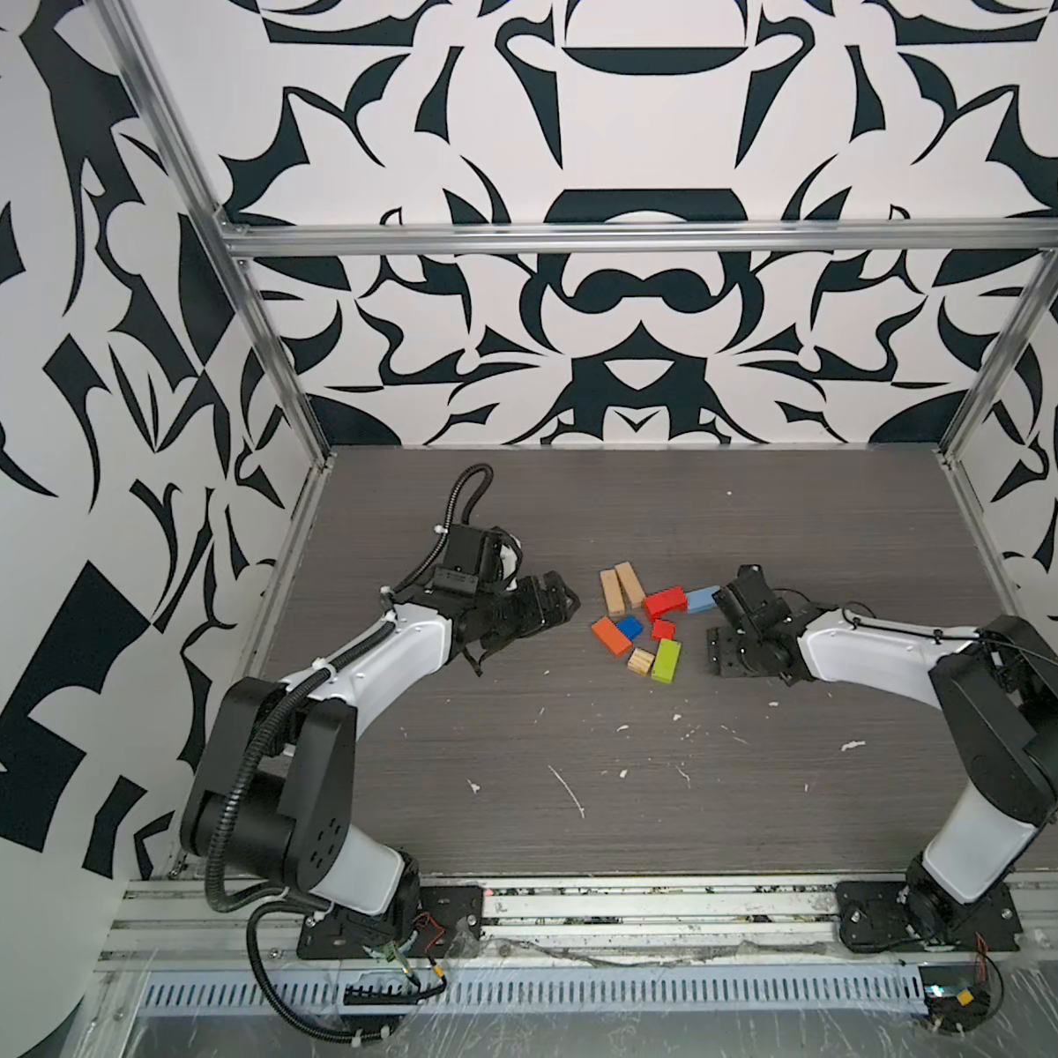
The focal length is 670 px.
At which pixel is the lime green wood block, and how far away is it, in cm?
(667, 654), 95.6 cm
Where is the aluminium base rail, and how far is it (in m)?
(534, 920), 0.763 m
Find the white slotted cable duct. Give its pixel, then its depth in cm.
(728, 987), 71.9 cm
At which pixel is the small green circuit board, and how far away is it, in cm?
(957, 1001), 71.2 cm
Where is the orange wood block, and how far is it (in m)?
(603, 628), 0.995 m
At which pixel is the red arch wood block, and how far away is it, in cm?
(667, 601), 99.9 cm
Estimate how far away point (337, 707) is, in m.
0.47
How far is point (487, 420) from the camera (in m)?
1.24
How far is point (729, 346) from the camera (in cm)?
112.4
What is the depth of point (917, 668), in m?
0.55
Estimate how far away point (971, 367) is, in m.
1.15
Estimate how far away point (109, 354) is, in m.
0.76
